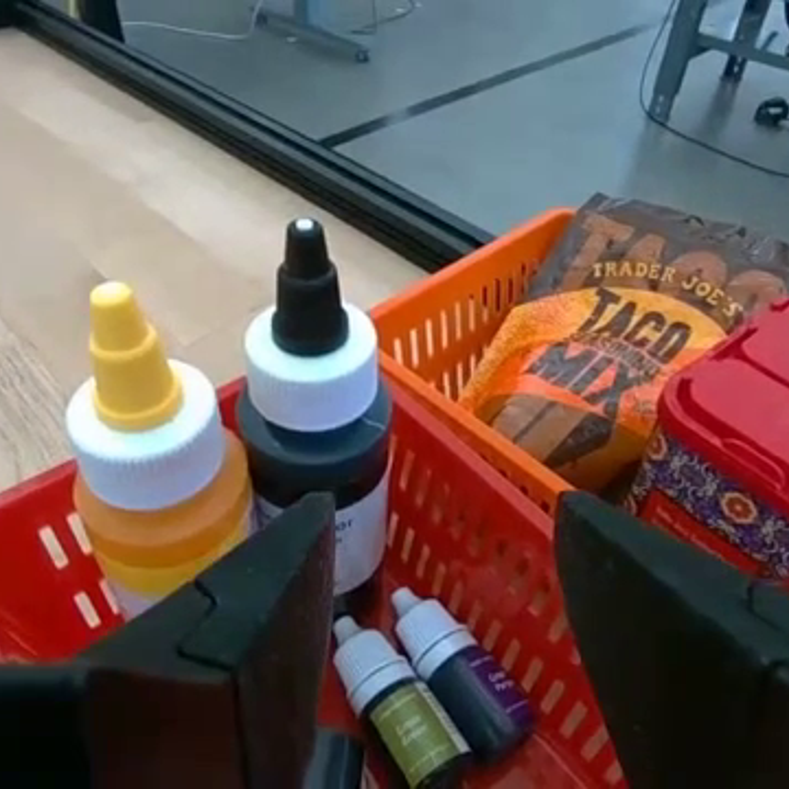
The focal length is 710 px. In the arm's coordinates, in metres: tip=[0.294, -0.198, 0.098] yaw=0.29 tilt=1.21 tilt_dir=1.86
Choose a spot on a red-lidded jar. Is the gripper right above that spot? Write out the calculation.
Red-lidded jar: pixel (787, 439)
Going straight down, the gripper lands at: (421, 732)
Gap right in the picture ≈ 0.073 m
Gap up in the picture ≈ 0.032 m
Picture right, in the arm's axes = (cos(yaw), sin(yaw)) = (cos(0.29), sin(0.29)) = (0.958, 0.286)
Picture up, in the arm's axes = (-sin(yaw), cos(yaw)) = (-0.286, 0.958)
Move = gap right × picture right + gap up × picture up = 0.073 × (0.958, 0.286) + 0.032 × (-0.286, 0.958) = (0.061, 0.052) m
New position = tip + move = (0.294, -0.198) + (0.061, 0.052) = (0.355, -0.146) m
Distance to move = √(0.061² + 0.052²) = 0.080 m
Lined up (within 0.02 m)? 0.080 ≥ 0.02, so no
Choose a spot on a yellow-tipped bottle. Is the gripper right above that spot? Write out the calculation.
Yellow-tipped bottle: pixel (143, 474)
Going straight down, the gripper lands at: (421, 732)
Gap right in the picture ≈ -0.050 m
Gap up in the picture ≈ 0.013 m
Picture right, in the arm's axes = (cos(yaw), sin(yaw)) = (cos(0.29), sin(0.29)) = (0.958, 0.286)
Picture up, in the arm's axes = (-sin(yaw), cos(yaw)) = (-0.286, 0.958)
Move = gap right × picture right + gap up × picture up = -0.050 × (0.958, 0.286) + 0.013 × (-0.286, 0.958) = (-0.052, -0.002) m
New position = tip + move = (0.294, -0.198) + (-0.052, -0.002) = (0.242, -0.200) m
Distance to move = √((-0.052)² + (-0.002)²) = 0.052 m
Lined up (within 0.02 m)? 0.052 ≥ 0.02, so no
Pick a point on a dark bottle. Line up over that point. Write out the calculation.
Dark bottle: pixel (312, 417)
Going straight down, the gripper lands at: (421, 732)
Gap right in the picture ≈ -0.024 m
Gap up in the picture ≈ 0.033 m
Picture right, in the arm's axes = (cos(yaw), sin(yaw)) = (cos(0.29), sin(0.29)) = (0.958, 0.286)
Picture up, in the arm's axes = (-sin(yaw), cos(yaw)) = (-0.286, 0.958)
Move = gap right × picture right + gap up × picture up = -0.024 × (0.958, 0.286) + 0.033 × (-0.286, 0.958) = (-0.032, 0.025) m
New position = tip + move = (0.294, -0.198) + (-0.032, 0.025) = (0.262, -0.173) m
Distance to move = √((-0.032)² + 0.025²) = 0.041 m
Already lined up (within 0.02 m)? 0.041 ≥ 0.02, so no
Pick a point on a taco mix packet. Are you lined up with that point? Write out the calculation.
Taco mix packet: pixel (632, 307)
Going straight down, the gripper lands at: (421, 732)
Gap right in the picture ≈ 0.074 m
Gap up in the picture ≈ 0.127 m
Picture right, in the arm's axes = (cos(yaw), sin(yaw)) = (cos(0.29), sin(0.29)) = (0.958, 0.286)
Picture up, in the arm's axes = (-sin(yaw), cos(yaw)) = (-0.286, 0.958)
Move = gap right × picture right + gap up × picture up = 0.074 × (0.958, 0.286) + 0.127 × (-0.286, 0.958) = (0.035, 0.143) m
New position = tip + move = (0.294, -0.198) + (0.035, 0.143) = (0.329, -0.055) m
Distance to move = √(0.035² + 0.143²) = 0.147 m
Lined up (within 0.02 m)? 0.147 ≥ 0.02, so no
